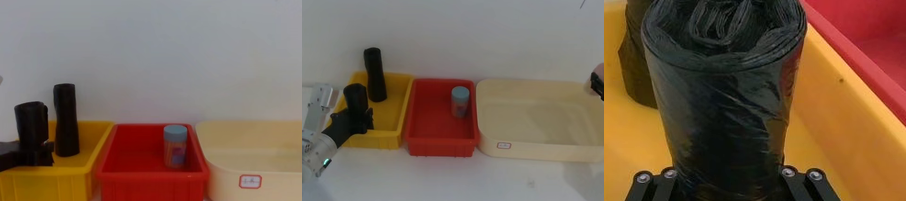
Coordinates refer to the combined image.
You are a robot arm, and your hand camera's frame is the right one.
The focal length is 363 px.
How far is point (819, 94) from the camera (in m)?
0.26
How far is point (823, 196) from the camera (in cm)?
13.9
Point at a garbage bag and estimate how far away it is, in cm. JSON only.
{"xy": [725, 74], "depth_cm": 8.7}
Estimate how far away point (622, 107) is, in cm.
29.8
